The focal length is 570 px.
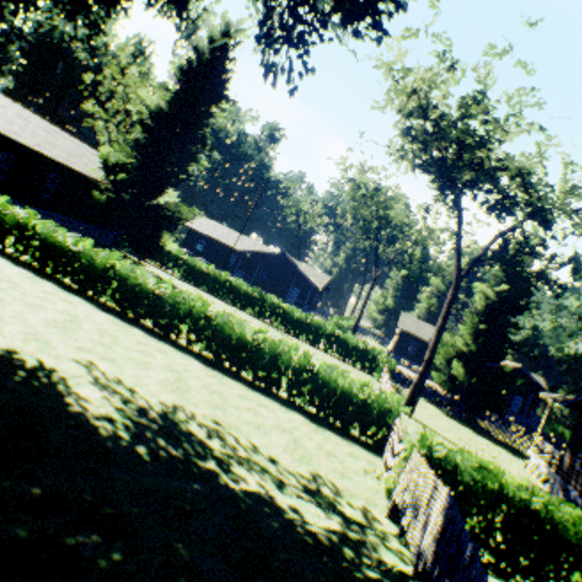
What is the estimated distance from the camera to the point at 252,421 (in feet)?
57.2

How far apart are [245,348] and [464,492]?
33.6 ft

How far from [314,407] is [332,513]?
998 cm

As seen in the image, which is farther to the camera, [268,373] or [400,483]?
[268,373]

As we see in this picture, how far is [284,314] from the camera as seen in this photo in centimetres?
4797

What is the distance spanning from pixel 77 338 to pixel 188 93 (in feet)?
93.6

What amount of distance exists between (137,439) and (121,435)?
361 mm

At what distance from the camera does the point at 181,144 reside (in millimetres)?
42458

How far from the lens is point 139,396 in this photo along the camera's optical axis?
580 inches

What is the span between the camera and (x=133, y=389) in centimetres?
1507

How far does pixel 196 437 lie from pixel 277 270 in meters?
65.2

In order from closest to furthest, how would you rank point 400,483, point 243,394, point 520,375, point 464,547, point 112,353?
point 464,547
point 400,483
point 112,353
point 243,394
point 520,375

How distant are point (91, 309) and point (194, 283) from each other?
2804 centimetres

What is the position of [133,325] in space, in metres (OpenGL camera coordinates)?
(-6.02, -1.20, -22.40)

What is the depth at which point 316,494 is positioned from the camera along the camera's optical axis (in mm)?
14078

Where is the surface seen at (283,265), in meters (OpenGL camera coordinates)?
(-1.03, 3.64, -73.64)

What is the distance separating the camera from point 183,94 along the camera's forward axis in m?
40.1

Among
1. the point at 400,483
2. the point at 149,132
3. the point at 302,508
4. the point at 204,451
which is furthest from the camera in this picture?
the point at 149,132

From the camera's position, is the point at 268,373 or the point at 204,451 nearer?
the point at 204,451

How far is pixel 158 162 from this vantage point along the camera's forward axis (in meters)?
41.2

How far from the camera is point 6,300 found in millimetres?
17313

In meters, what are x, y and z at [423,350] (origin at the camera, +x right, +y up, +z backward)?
(18.06, -7.70, -78.96)

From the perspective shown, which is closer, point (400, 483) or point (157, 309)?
point (400, 483)
